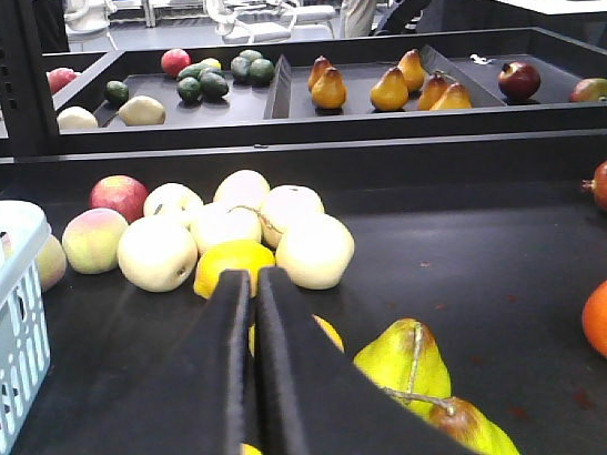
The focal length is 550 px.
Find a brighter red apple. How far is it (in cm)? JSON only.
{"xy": [519, 78], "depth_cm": 111.4}
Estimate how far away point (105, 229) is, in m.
0.642
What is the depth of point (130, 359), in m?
0.518
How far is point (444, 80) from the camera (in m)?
1.022
